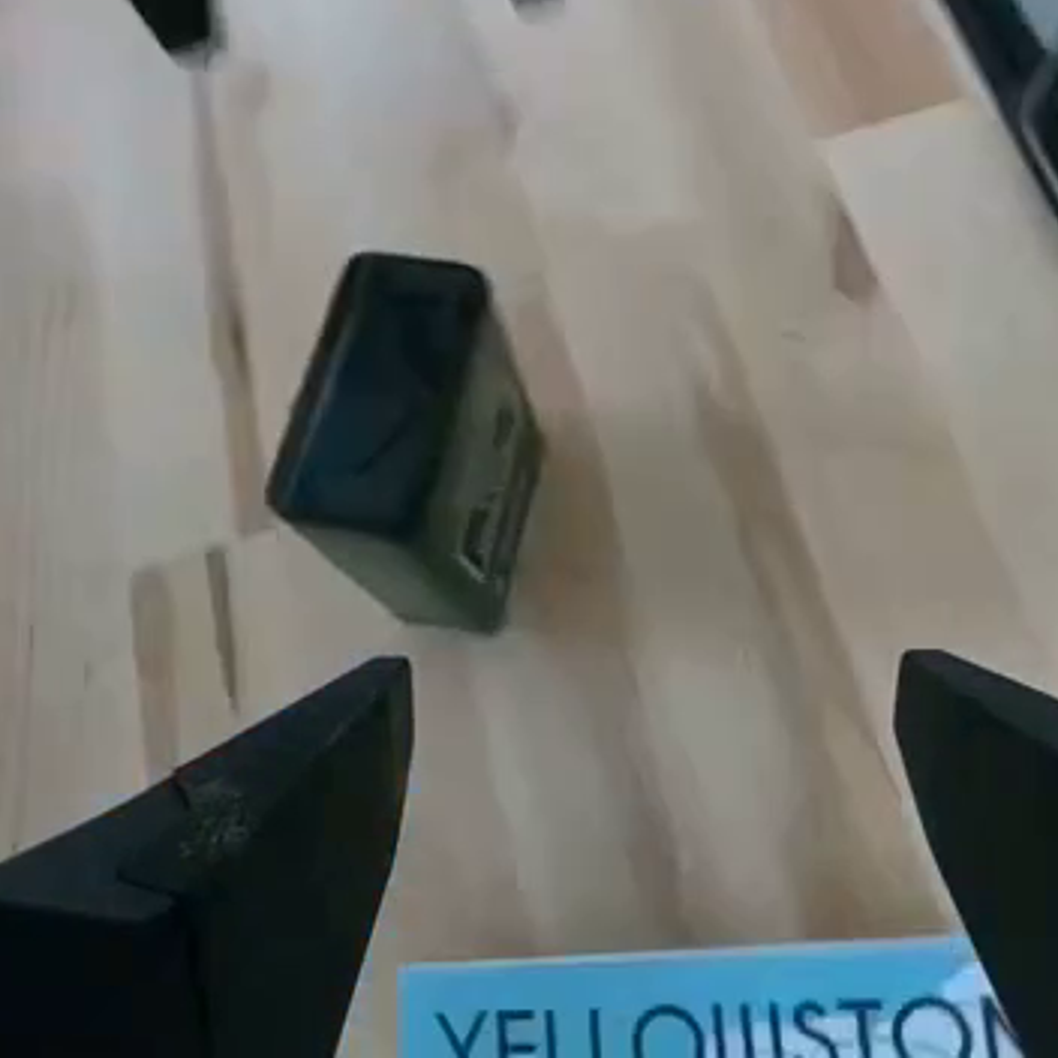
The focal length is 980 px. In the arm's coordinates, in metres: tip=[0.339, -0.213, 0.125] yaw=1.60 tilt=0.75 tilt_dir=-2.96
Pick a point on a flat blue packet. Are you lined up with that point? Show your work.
Flat blue packet: pixel (701, 1011)
Spot straight below the gripper: (694, 817)
Gap right in the image ≈ 0.000 m
Gap up in the image ≈ -0.040 m
Image right, in the arm's axes = (cos(yaw), sin(yaw)) = (cos(1.60), sin(1.60)) = (-0.029, 1.000)
Image up, in the arm's axes = (-sin(yaw), cos(yaw)) = (-1.000, -0.029)
Move = gap right * image right + gap up * image up = 0.000 * (-0.029, 1.000) + (-0.040) * (-1.000, -0.029) = (0.040, 0.001) m
Target = tip + move = (0.339, -0.213) + (0.040, 0.001) = (0.379, -0.212) m
Length of the move = sqrt(0.040^2 + 0.001^2) = 0.040 m
Lined up (within 0.02 m)? 0.040 >= 0.02, so no
